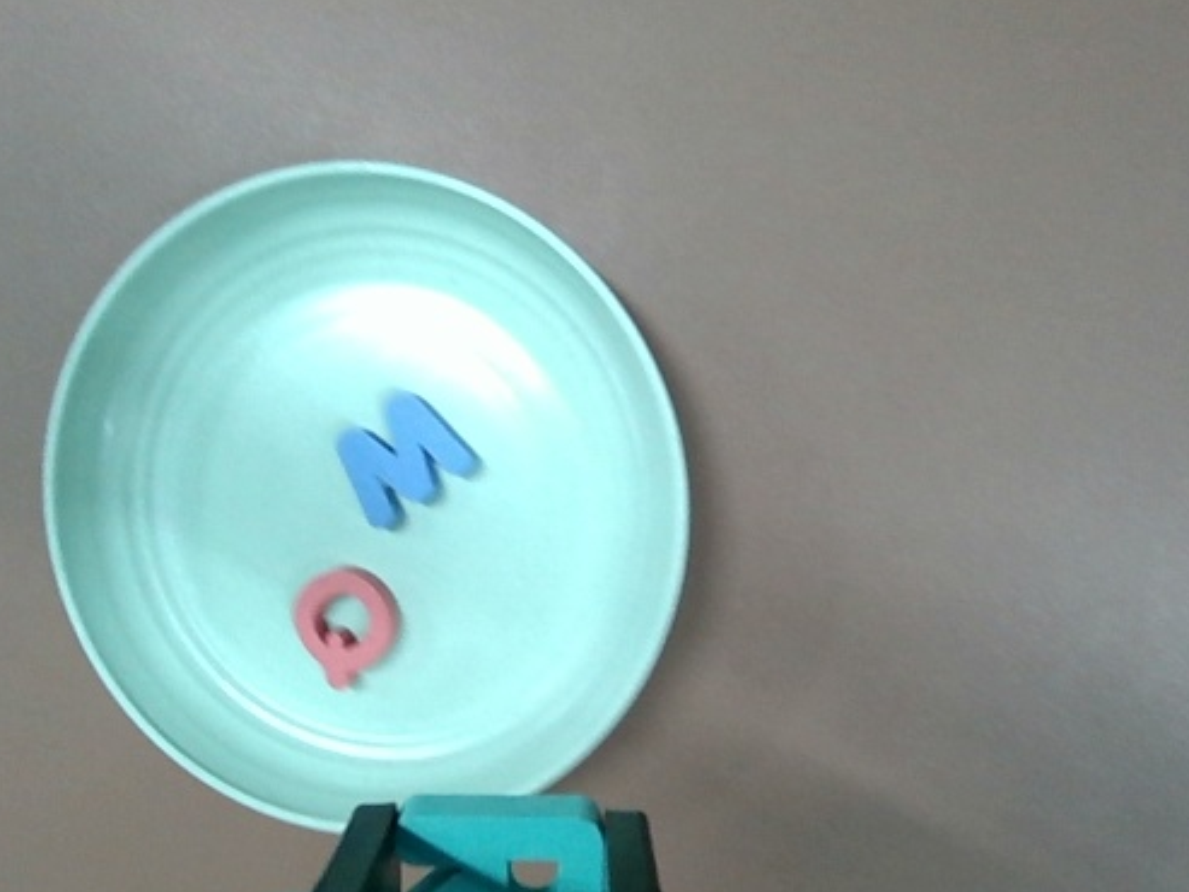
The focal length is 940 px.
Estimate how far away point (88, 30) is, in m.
0.296
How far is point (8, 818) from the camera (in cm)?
33.7
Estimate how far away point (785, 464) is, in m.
0.278
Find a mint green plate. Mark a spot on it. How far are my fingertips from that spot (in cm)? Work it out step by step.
Where the fingertips would meet: at (498, 889), depth ~ 16.4 cm
Mint green plate: at (321, 290), depth ~ 28.7 cm
Ahead = object depth - fingertip depth = 28.7 - 16.4 = 12.3 cm
Right of the fingertips ~ -6.2 cm
Down from the fingertips ~ -13.8 cm
Distance = sqrt(ahead**2 + right**2 + down**2) = sqrt(12.3**2 + (-6.2)**2 + (-13.8)**2) = 19.5 cm
